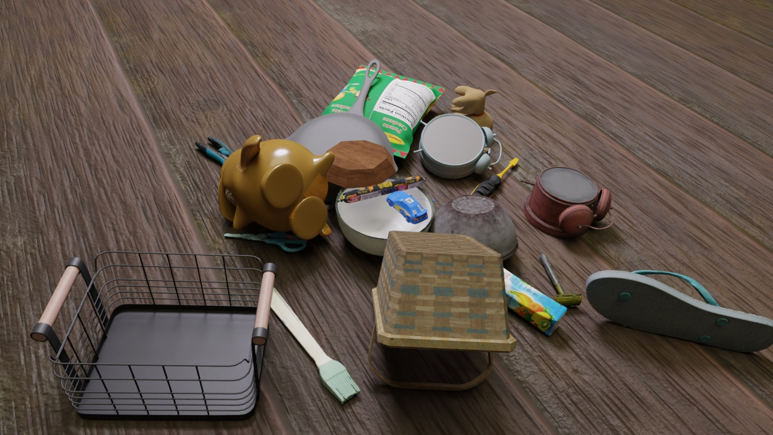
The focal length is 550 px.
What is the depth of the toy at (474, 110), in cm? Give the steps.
Opposite edges: (451, 111), (491, 116)
Actual span across the line of sight ≈ 8.1 cm
Apparent span = √((491 - 451)² + (116 - 111)²) = 40 px
Depth = focal length · actual span / apparent span = 550 · 8.1 / 40 = 111.4 cm
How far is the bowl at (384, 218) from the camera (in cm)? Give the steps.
Opposite edges: (335, 212), (434, 212)
Actual span across the line of sight ≈ 15.6 cm
Apparent span = 434 - 335 = 99 px
Depth = focal length · actual span / apparent span = 550 · 15.6 / 99 = 86.7 cm
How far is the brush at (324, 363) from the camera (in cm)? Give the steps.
Opposite edges: (273, 289), (350, 398)
Actual span across the line of sight ≈ 17.9 cm
Apparent span = √((350 - 273)² + (398 - 289)²) = 133 px
Depth = focal length · actual span / apparent span = 550 · 17.9 / 133 = 74.0 cm
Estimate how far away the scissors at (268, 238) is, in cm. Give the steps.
Opposite edges: (224, 233), (300, 251)
Actual span across the line of sight ≈ 12.2 cm
Apparent span = √((300 - 224)² + (251 - 233)²) = 78 px
Depth = focal length · actual span / apparent span = 550 · 12.2 / 78 = 86.0 cm
